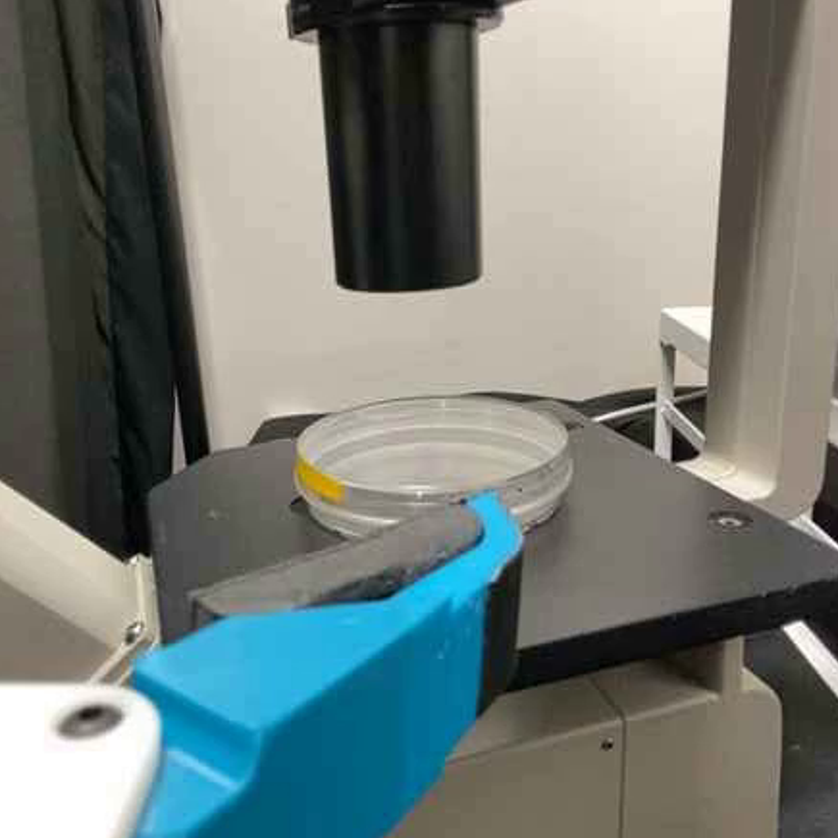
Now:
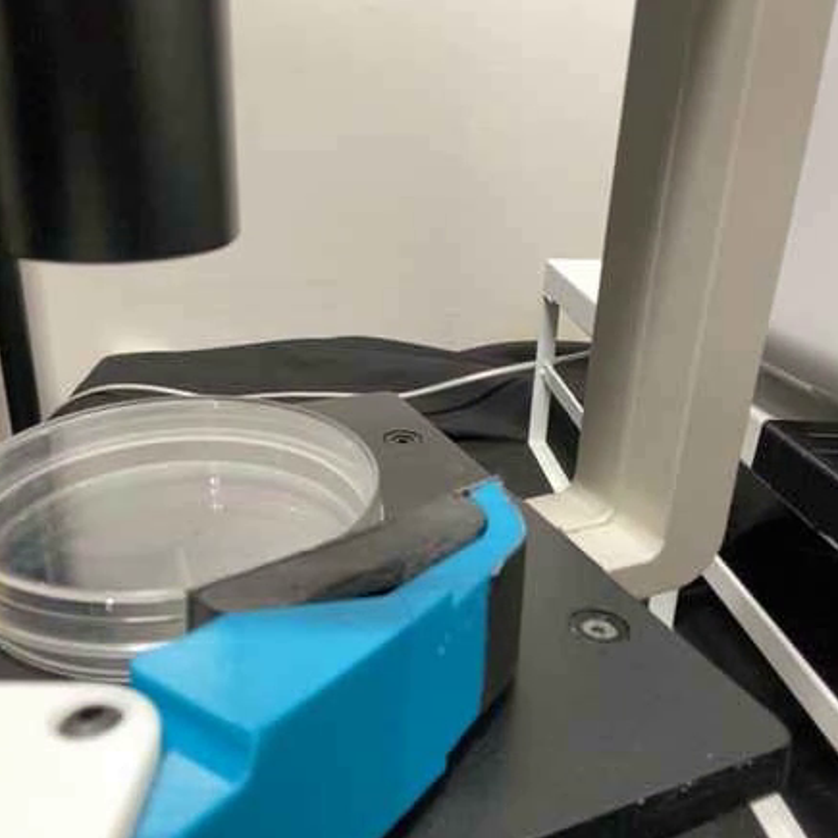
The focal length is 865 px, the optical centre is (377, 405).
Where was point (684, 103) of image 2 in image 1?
[764, 174]
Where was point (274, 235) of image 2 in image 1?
[412, 308]
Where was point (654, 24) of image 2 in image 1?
[739, 125]
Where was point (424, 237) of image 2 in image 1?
[547, 302]
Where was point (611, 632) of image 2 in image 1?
[738, 523]
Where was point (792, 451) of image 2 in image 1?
out of view
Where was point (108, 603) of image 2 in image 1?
[418, 497]
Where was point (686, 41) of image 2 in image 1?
[762, 135]
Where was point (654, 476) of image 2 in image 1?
[764, 436]
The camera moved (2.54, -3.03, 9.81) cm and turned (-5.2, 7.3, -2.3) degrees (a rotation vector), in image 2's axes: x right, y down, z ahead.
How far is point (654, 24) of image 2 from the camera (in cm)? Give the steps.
Same point in image 1: (739, 125)
Lens distortion: small
Corrected for the turn = (739, 125) rotated by (5.2, -7.3, 2.3) degrees = (637, 63)
Parallax in y = 63 − 24 = 39 px
Pixels from centre = 63 − 405 = -342 px
Depth = (focal length × move down − pixels from centre × move ahead) / parallax = (865 × (-3.03) − (-342) × 9.81) / 39 = (-2620.95 − (-3355.02)) / 39 = 734.07 / 39 = 18.8 cm
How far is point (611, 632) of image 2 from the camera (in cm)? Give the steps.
Same point in image 1: (738, 523)
Lens distortion: small
Corrected for the turn = (738, 523) rotated by (5.2, -7.3, 2.3) degrees = (609, 452)
Parallax in y = 452 − 632 = -180 px
Pixels from centre = 452 − 405 = 47 px
Depth = (focal length × move down − pixels from centre × move ahead) / parallax = (865 × (-3.03) − 47 × 9.81) / (-180) = (-2620.95 − 461.07) / (-180) = -3082.02 / (-180) = 17.1 cm
